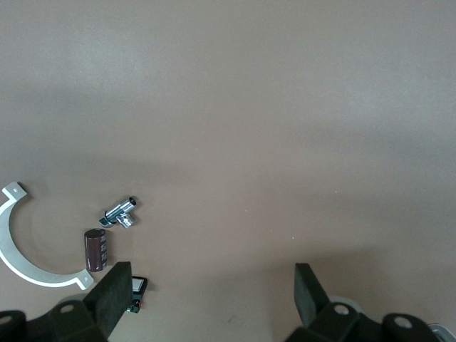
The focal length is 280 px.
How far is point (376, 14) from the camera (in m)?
0.339
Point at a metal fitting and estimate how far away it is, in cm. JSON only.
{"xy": [120, 212], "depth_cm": 40.7}
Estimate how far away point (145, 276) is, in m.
0.457
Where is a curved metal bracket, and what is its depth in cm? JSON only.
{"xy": [28, 264], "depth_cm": 45.6}
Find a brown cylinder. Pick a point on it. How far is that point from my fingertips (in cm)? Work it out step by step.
Where the fingertips would meet: pixel (212, 278), depth ≈ 16.4 cm
Brown cylinder: pixel (95, 249), depth ≈ 42.0 cm
Forward = object depth − fingertip depth = 42.0 − 16.4 = 25.6 cm
Right of the fingertips ≈ -19.6 cm
Down from the fingertips ≈ 5.3 cm
Total distance = √(forward² + right² + down²) = √(25.6² + (-19.6)² + 5.3²) = 32.7 cm
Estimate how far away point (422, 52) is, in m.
0.349
